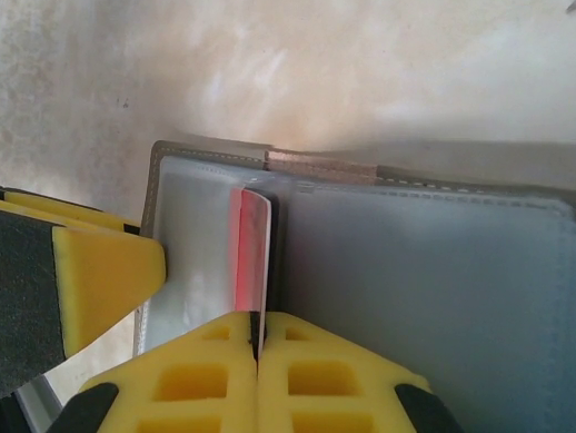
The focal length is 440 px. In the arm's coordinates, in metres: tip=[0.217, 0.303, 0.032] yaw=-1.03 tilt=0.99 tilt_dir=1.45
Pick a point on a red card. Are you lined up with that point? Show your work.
Red card: at (254, 255)
Spot straight below the gripper: (318, 321)
Error right in the picture ≈ -0.017 m
Error up in the picture ≈ 0.015 m
Picture right, in the arm's axes = (cos(yaw), sin(yaw)) = (cos(-1.03), sin(-1.03)) = (0.515, -0.857)
Picture up, in the arm's axes = (-sin(yaw), cos(yaw)) = (0.857, 0.515)
Move = error right × picture right + error up × picture up = -0.017 × (0.515, -0.857) + 0.015 × (0.857, 0.515) = (0.004, 0.022) m
Goal = tip + move = (0.217, 0.303) + (0.004, 0.022) = (0.221, 0.325) m
Distance to move = √(0.004² + 0.022²) = 0.022 m
Lined up (within 0.02 m)? 0.022 ≥ 0.02, so no
